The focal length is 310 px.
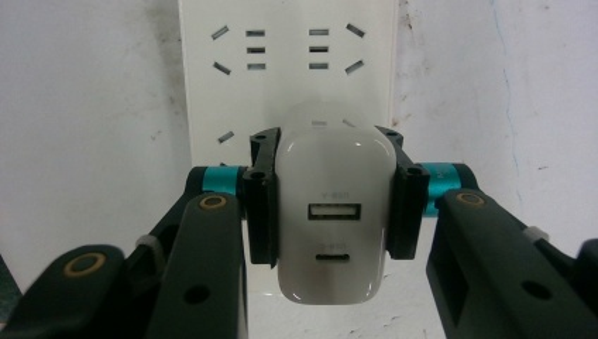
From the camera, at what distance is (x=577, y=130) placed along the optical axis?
0.151m

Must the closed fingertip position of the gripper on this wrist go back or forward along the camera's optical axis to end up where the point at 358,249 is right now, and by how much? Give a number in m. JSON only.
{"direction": "back", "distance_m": 0.021}

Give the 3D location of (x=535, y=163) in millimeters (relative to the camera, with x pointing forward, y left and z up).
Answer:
(156, -121, 3)

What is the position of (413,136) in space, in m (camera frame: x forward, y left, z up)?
(0.156, -0.059, 0.017)

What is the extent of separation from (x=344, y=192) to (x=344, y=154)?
0.011m

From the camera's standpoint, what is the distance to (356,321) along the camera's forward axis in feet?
0.602

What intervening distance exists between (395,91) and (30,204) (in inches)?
8.44

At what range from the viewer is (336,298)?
97 mm

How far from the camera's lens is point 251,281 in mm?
141

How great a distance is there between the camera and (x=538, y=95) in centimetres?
14.8

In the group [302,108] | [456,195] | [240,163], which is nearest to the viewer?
[456,195]

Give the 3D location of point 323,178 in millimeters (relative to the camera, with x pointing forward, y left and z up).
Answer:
(85, -7, -3)

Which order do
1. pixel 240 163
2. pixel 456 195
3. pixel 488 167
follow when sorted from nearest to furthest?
pixel 456 195 < pixel 240 163 < pixel 488 167

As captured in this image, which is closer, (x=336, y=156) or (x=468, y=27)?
(x=336, y=156)

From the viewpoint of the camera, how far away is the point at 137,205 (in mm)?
174

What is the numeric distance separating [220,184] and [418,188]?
2.19 inches

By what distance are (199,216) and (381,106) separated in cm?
8.7

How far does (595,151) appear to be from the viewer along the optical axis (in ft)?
0.501

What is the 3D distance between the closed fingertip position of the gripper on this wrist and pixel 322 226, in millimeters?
25

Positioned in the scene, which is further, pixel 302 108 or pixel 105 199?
pixel 105 199

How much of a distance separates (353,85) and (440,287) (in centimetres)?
8.1

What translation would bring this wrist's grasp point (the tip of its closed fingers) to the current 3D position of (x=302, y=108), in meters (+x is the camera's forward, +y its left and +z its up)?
(0.002, 0.007, 0.029)

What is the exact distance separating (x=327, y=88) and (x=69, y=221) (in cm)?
16.8

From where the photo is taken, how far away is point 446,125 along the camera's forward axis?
154mm

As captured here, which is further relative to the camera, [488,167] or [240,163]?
[488,167]

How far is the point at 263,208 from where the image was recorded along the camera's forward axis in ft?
0.275

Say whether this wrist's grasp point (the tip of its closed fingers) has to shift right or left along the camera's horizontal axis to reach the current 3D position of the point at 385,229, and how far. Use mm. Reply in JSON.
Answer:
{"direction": "right", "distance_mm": 17}
